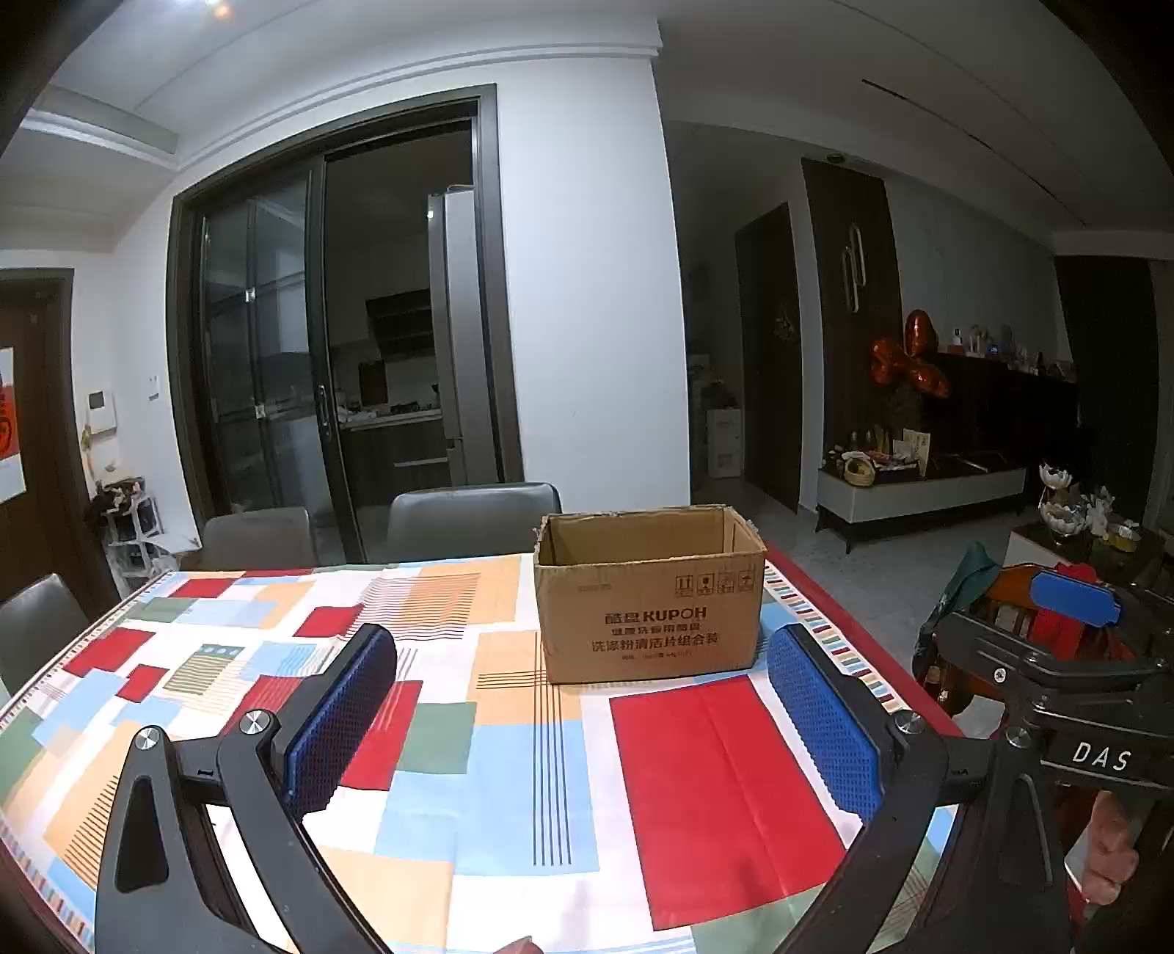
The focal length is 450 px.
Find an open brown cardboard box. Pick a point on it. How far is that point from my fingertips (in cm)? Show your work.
Where the fingertips would meet: at (581, 616), depth ≈ 13.1 cm
Open brown cardboard box: at (650, 599), depth ≈ 43.6 cm
Ahead = object depth - fingertip depth = 43.6 - 13.1 = 30.5 cm
Right of the fingertips ≈ 6.8 cm
Down from the fingertips ≈ 6.4 cm
Straight-line distance = √(ahead² + right² + down²) = √(30.5² + 6.8² + 6.4²) = 31.9 cm
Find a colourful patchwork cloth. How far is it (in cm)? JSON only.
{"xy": [514, 771], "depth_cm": 35.9}
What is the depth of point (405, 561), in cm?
87.8
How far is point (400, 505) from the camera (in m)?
0.900
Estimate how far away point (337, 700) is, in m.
0.080
